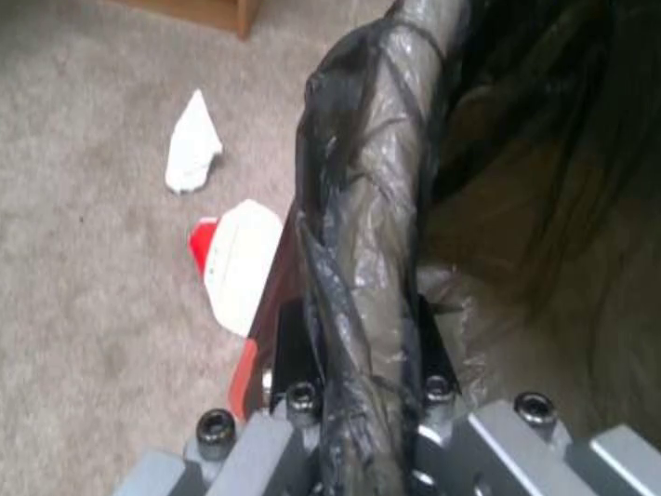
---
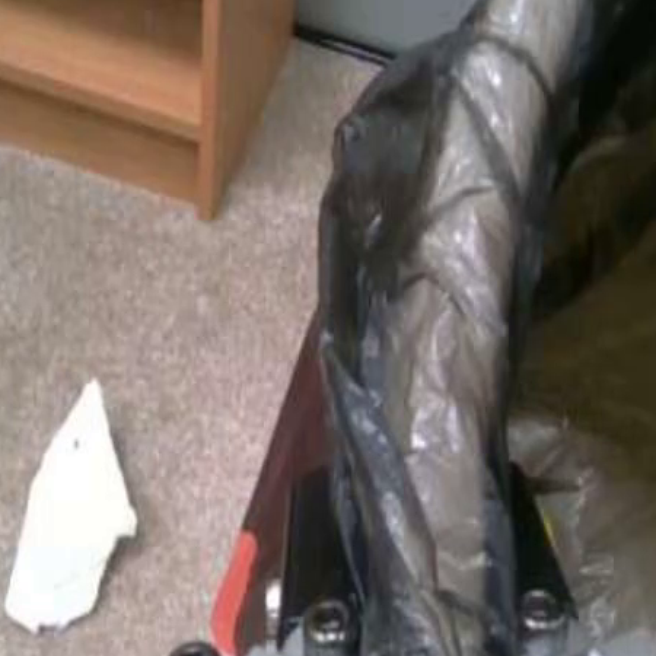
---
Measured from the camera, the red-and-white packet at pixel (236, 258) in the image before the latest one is 50 centimetres away.
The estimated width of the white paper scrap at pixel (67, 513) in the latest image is 7 centimetres.
